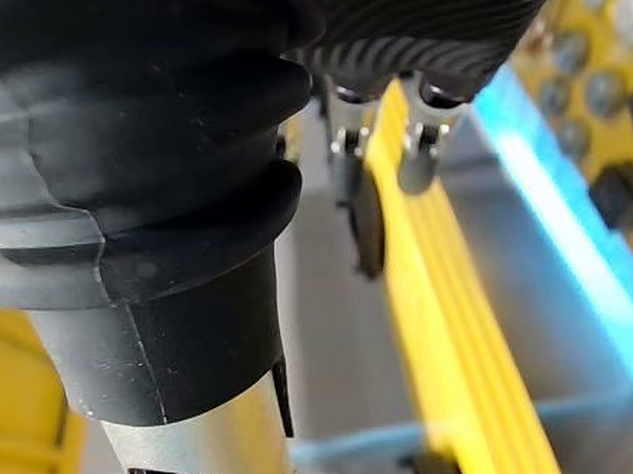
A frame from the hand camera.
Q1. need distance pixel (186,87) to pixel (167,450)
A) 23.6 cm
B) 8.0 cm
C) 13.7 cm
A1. B)

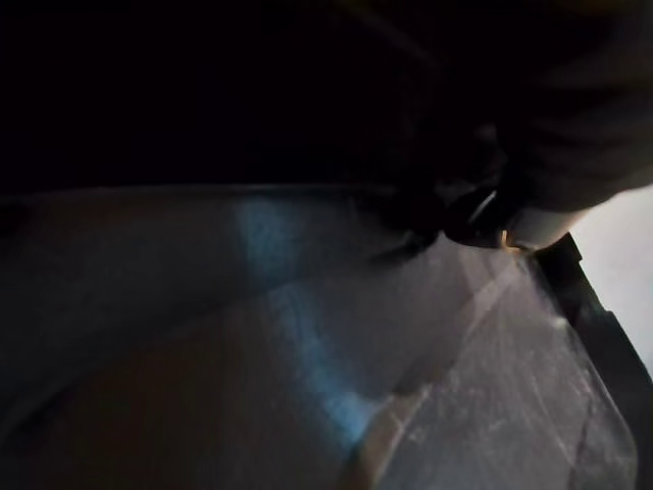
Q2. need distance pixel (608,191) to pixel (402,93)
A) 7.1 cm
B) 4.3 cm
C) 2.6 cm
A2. B)

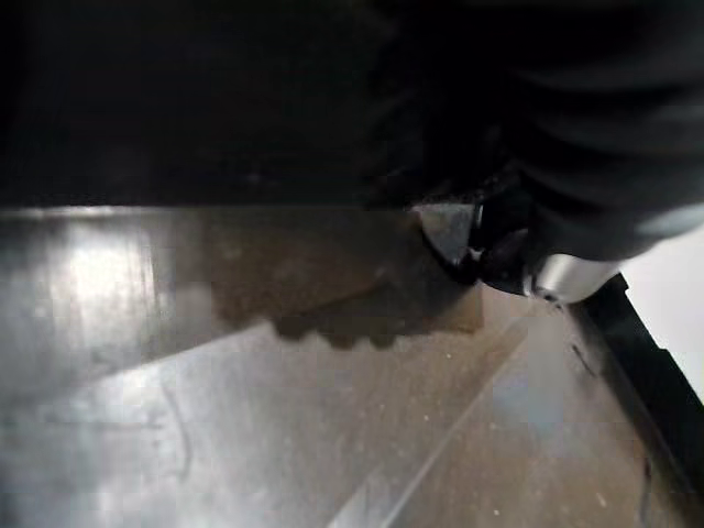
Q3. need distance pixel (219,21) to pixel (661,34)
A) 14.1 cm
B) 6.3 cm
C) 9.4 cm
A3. C)

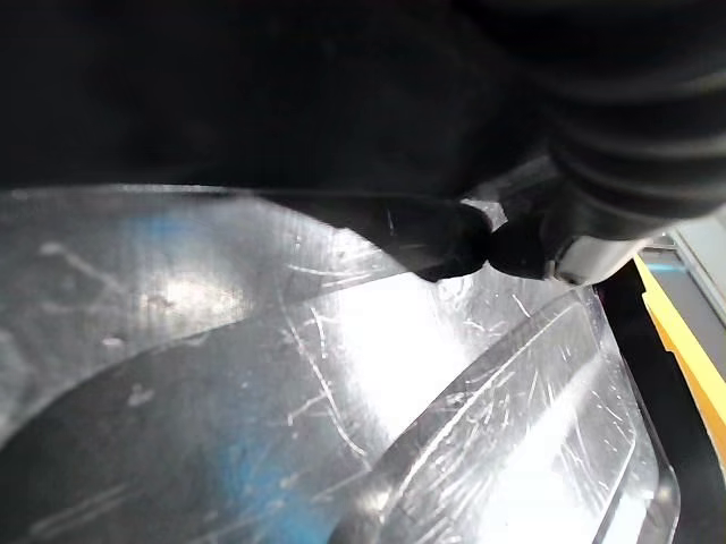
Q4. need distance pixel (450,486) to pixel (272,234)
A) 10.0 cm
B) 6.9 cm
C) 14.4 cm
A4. B)

